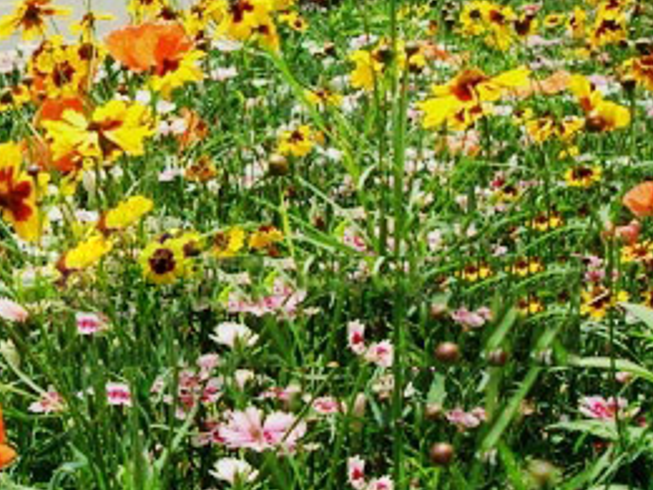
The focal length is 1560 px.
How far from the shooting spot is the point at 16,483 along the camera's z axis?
5.83ft

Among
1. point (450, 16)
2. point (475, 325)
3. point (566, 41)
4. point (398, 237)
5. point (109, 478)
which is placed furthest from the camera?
point (566, 41)

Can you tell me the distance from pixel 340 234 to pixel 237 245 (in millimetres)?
489

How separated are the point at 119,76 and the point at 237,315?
51.2 inches

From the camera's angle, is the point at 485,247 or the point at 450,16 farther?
the point at 450,16

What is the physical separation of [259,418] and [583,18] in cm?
313

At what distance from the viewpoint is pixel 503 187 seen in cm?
311

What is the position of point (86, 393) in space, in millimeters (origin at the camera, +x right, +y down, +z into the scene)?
(-286, 177, 1849)

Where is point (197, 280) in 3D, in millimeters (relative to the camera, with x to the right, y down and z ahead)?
(-202, 55, 2426)

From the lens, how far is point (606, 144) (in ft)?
11.5

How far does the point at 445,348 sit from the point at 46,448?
0.82 m

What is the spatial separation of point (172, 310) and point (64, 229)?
11.2 inches

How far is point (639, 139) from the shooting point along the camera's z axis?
3679 millimetres

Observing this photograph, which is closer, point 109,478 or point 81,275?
point 109,478

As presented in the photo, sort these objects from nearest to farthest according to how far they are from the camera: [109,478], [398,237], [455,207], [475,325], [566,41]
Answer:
[109,478], [398,237], [475,325], [455,207], [566,41]

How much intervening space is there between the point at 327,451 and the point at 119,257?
53 cm

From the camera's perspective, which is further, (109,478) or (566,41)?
(566,41)

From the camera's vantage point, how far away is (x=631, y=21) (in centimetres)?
508

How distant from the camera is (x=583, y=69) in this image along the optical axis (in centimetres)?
512

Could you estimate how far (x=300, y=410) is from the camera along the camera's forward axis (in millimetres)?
1660

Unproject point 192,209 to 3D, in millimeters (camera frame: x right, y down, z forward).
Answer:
(-259, -68, 2991)

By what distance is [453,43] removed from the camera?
230 inches

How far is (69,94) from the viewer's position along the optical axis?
240 centimetres
